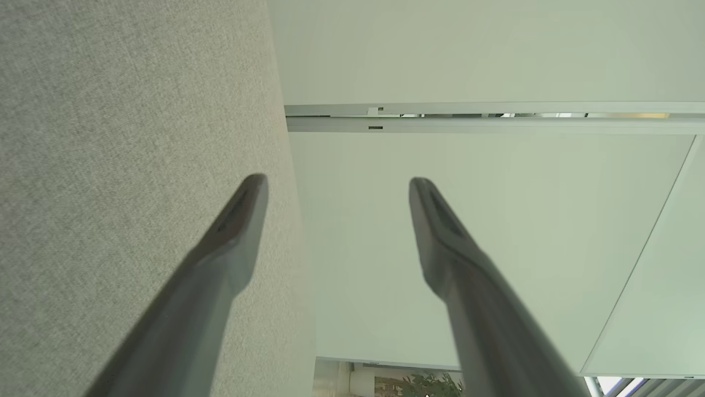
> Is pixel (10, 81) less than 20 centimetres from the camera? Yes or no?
Yes.
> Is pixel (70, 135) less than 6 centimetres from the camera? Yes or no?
No.
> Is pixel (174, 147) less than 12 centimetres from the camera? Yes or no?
No.
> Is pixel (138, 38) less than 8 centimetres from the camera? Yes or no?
No.
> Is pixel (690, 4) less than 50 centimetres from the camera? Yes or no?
No.
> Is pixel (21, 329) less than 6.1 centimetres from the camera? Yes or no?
No.
